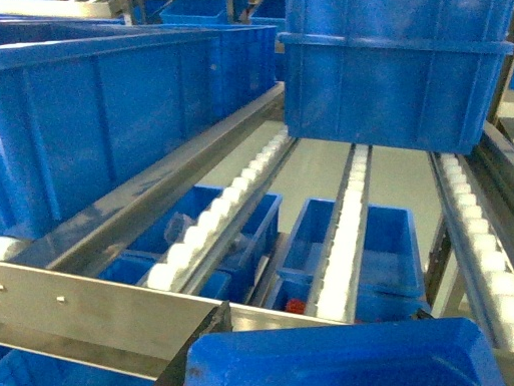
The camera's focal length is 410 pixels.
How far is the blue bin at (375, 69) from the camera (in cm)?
62.1
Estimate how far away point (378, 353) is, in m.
0.062
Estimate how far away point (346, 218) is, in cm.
45.8
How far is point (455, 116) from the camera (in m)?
0.637
